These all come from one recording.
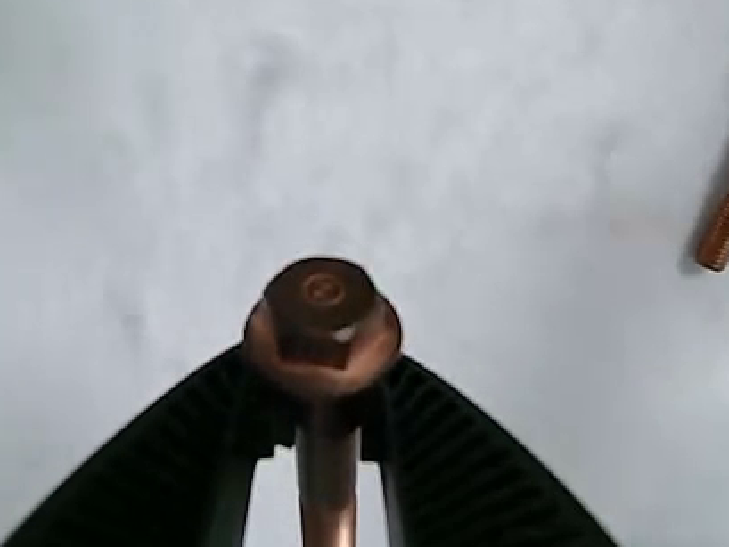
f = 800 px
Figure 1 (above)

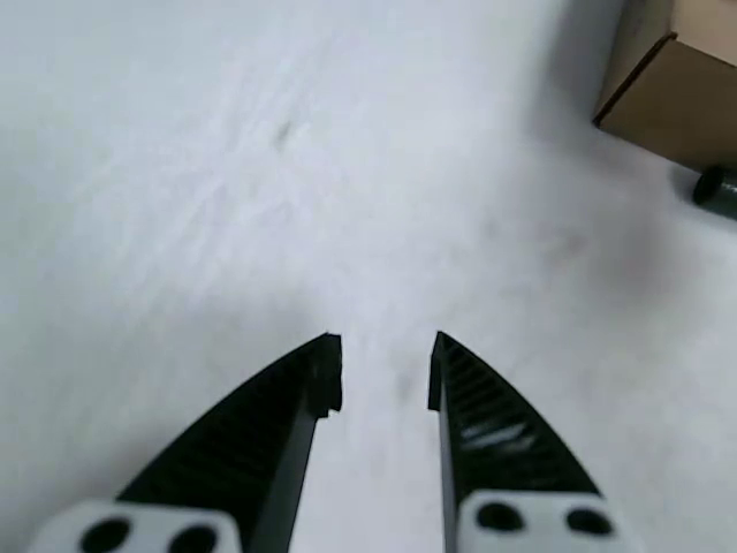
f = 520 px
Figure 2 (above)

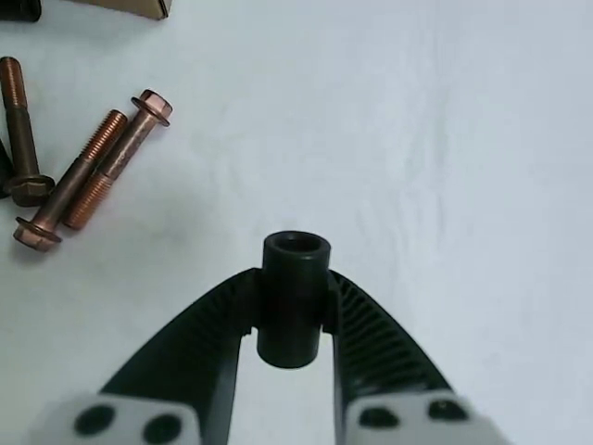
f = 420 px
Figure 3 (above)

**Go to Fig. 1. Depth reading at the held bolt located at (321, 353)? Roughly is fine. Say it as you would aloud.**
eleven centimetres

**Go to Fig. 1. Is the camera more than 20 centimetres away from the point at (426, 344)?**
yes

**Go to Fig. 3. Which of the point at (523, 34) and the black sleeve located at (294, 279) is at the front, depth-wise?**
the black sleeve located at (294, 279)

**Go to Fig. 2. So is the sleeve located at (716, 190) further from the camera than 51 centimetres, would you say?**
no

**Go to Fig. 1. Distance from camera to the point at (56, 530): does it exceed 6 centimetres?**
yes

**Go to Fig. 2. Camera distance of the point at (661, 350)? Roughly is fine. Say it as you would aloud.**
nineteen centimetres

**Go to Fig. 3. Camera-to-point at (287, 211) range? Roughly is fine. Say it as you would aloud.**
twenty-one centimetres

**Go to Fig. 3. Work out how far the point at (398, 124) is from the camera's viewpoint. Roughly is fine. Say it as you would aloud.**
twenty-two centimetres

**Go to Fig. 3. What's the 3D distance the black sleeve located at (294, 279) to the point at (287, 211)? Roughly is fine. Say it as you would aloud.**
nine centimetres

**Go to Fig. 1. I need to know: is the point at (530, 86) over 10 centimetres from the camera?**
yes

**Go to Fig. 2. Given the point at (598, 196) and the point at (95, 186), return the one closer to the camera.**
the point at (95, 186)

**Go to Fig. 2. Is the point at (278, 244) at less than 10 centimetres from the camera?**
no

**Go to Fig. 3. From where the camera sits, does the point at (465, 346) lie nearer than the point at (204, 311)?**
no

